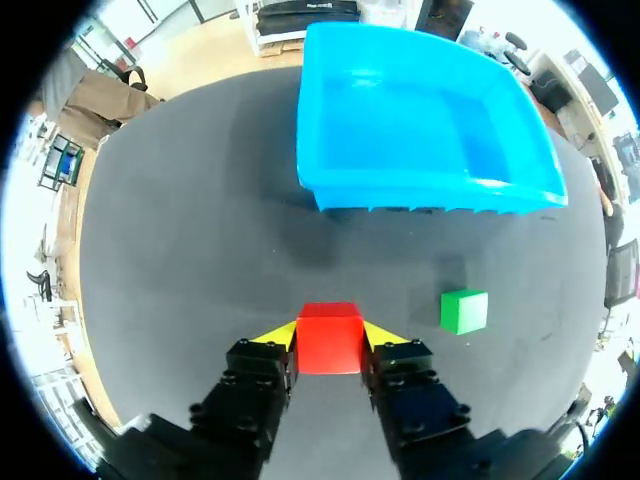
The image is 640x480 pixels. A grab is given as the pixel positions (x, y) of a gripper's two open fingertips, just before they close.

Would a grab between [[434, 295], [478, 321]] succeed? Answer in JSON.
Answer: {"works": true}

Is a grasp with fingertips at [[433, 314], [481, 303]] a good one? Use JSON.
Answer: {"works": true}

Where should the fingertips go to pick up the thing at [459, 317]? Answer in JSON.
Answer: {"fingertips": [[437, 354], [478, 263]]}

